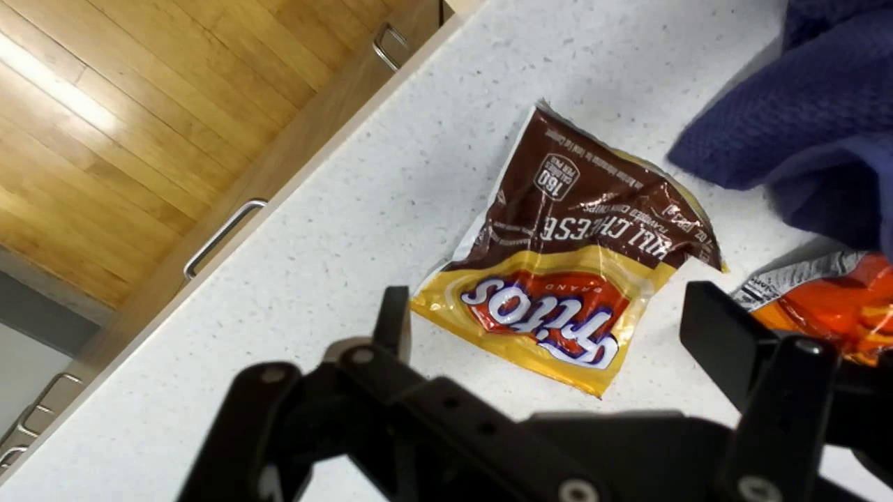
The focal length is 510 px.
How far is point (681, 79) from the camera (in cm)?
20.8
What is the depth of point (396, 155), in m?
0.224
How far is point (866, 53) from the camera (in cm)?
17.5
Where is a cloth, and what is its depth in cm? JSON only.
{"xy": [792, 134], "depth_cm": 19.8}
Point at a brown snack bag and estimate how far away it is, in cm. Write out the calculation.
Pixel: (590, 229)
Opposite edges: (517, 363), (644, 161)
Size in the image = √((644 - 517)² + (363 - 161)²) = 239 px
Actual size ≈ 12.3 cm
Depth = focal length · actual size / size in the image = 510 · 12.3 / 239 = 26.2 cm
